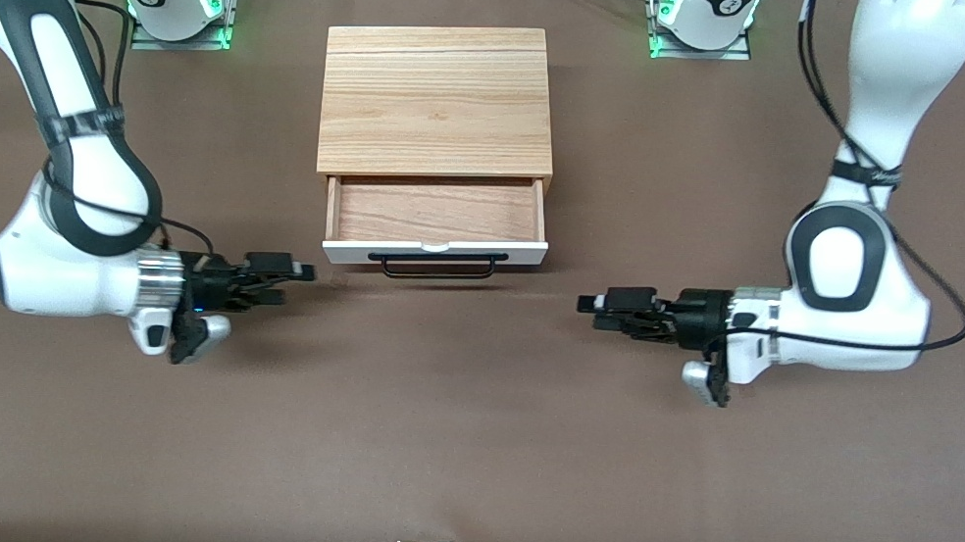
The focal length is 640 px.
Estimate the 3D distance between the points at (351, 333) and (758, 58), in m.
0.951
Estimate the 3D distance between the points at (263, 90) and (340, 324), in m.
0.494
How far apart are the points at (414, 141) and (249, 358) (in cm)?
44.9
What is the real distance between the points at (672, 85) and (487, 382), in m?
0.677
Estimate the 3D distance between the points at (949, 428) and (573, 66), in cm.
88.3
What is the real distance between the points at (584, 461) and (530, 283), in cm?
30.2
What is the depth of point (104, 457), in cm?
101.5
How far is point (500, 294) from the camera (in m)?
1.099
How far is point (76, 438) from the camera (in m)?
1.021
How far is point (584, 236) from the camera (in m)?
1.134
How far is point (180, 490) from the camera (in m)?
0.999
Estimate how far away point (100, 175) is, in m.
0.597
